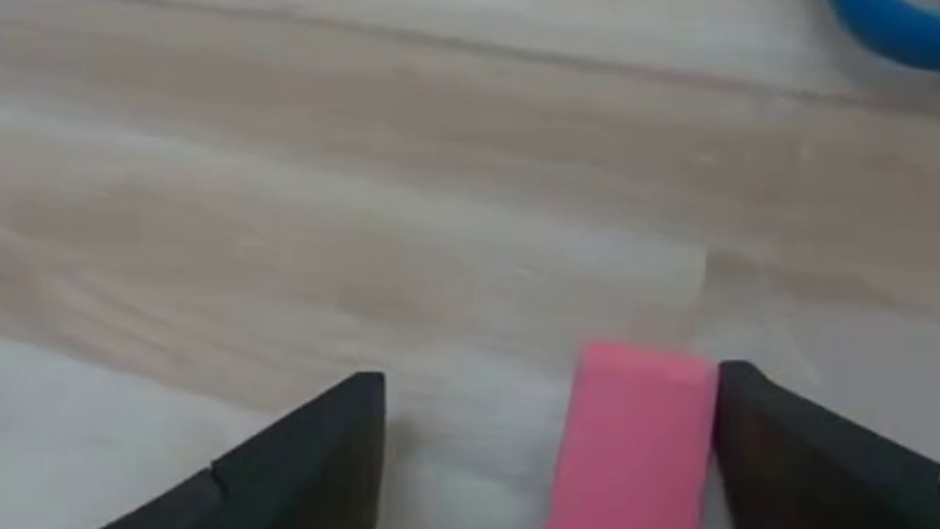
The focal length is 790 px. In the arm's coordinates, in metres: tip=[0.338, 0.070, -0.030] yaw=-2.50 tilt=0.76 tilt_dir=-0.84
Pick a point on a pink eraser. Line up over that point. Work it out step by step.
Pink eraser: pixel (614, 515)
Spot straight below the gripper: (551, 398)
Offset right in the picture ≈ 0.006 m
Offset up in the picture ≈ -0.017 m
Picture right, in the arm's axes = (cos(yaw), sin(yaw)) = (cos(-2.50), sin(-2.50)) = (-0.801, -0.598)
Picture up, in the arm's axes = (-sin(yaw), cos(yaw)) = (0.598, -0.801)
Move = offset right × picture right + offset up × picture up = 0.006 × (-0.801, -0.598) + (-0.017) × (0.598, -0.801) = (-0.015, 0.010) m
Goal = tip + move = (0.338, 0.070) + (-0.015, 0.010) = (0.323, 0.080) m
Distance to move = √((-0.015)² + 0.010²) = 0.018 m
Lined up to begin with (within 0.02 m)? 0.018 < 0.02, so yes
